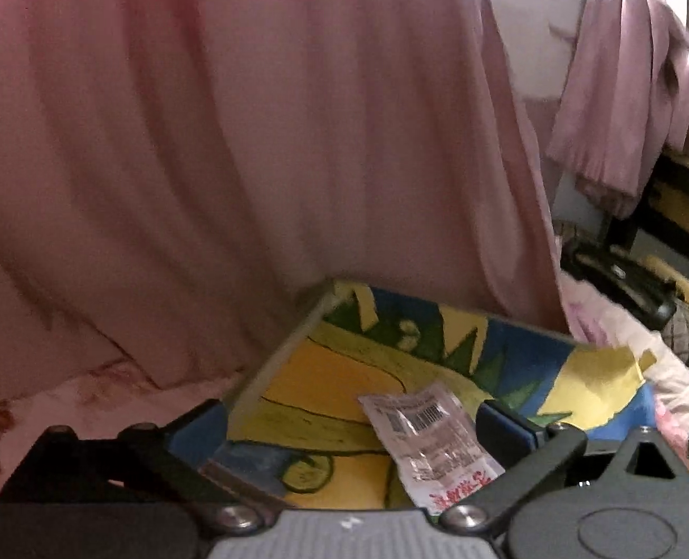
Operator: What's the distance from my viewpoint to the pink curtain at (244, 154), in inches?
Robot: about 12.4in
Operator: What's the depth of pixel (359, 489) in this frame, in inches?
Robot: about 10.2in
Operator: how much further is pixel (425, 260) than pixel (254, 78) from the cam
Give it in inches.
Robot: about 4.8in
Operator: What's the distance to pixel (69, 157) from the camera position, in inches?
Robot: about 11.0in
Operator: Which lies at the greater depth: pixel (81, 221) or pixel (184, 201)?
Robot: pixel (184, 201)
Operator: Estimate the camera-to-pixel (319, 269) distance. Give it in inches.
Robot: about 16.4in
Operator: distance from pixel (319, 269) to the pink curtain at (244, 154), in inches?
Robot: about 6.0in
